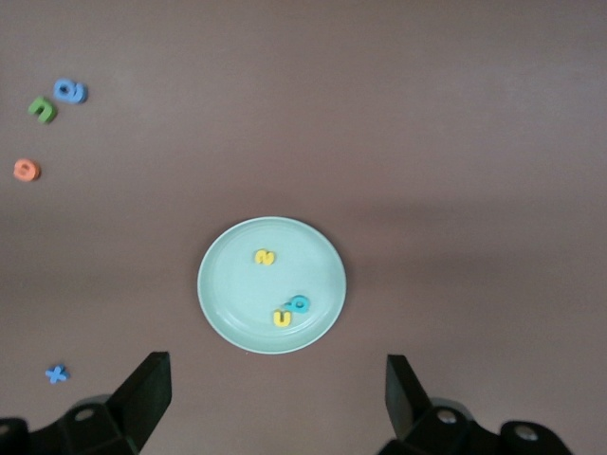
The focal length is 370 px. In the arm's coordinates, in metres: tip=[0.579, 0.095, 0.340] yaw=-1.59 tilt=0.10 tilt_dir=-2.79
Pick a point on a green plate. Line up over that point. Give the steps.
Green plate: pixel (225, 284)
Where the gripper would land: (285, 222)
Gap right in the picture ≈ -0.086 m
Gap up in the picture ≈ -0.091 m
Picture right, in the arm's axes = (cos(yaw), sin(yaw)) = (cos(-1.59), sin(-1.59)) = (-0.019, -1.000)
Picture up, in the arm's axes = (-sin(yaw), cos(yaw)) = (1.000, -0.019)
Move = gap right × picture right + gap up × picture up = -0.086 × (-0.019, -1.000) + (-0.091) × (1.000, -0.019) = (-0.089, 0.088) m
New position = tip + move = (0.579, 0.095) + (-0.089, 0.088) = (0.490, 0.183) m
Distance to move = √((-0.089)² + 0.088²) = 0.125 m
Already lined up (within 0.02 m)? 0.125 ≥ 0.02, so no
